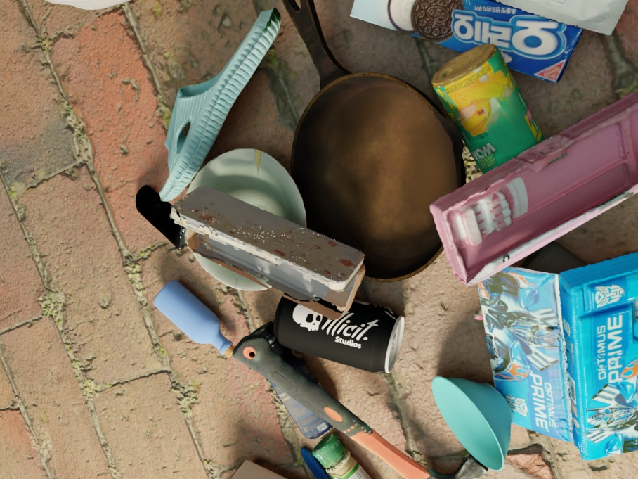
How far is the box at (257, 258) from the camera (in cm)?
73.8
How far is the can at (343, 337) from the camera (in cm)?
79.2
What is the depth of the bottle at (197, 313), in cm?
89.8
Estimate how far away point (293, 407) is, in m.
0.823
